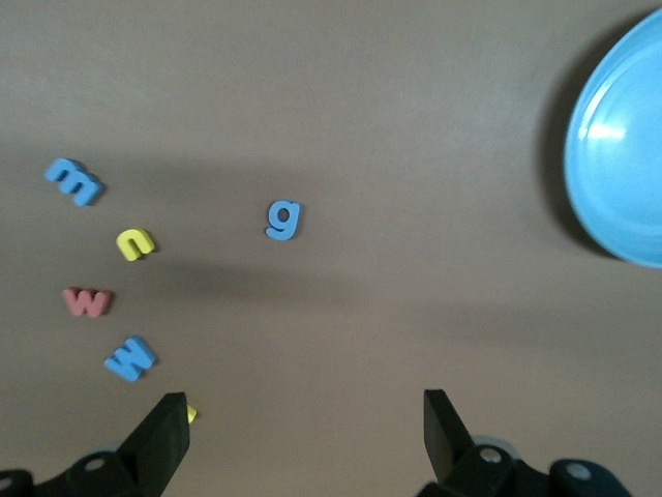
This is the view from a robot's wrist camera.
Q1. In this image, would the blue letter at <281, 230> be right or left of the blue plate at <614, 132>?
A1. left

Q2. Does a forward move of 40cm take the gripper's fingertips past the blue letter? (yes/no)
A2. yes

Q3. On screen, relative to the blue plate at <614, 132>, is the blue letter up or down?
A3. down

